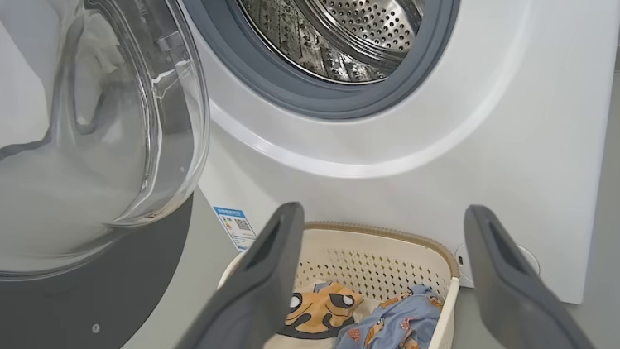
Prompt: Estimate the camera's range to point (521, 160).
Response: Roughly 392 millimetres.

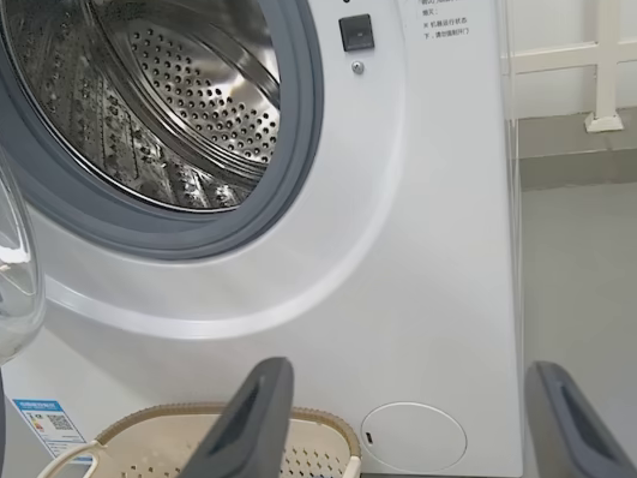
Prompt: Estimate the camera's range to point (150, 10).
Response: Roughly 775 millimetres.

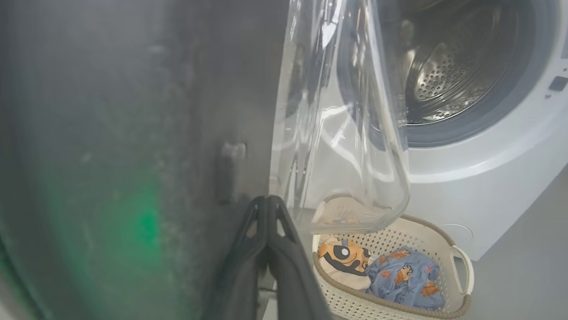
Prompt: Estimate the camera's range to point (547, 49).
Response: Roughly 382 millimetres.

